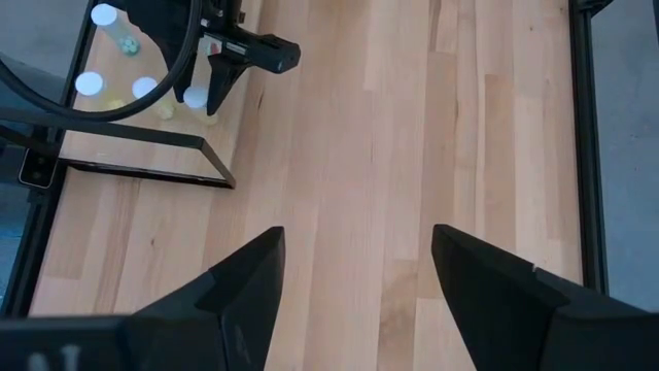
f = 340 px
The approach-axis offset between the TCP and the white cap near (90,80) is 10 inches.
The side-to-side move that centers the gripper on the white cap near (90,80) is 10 inches to the left.
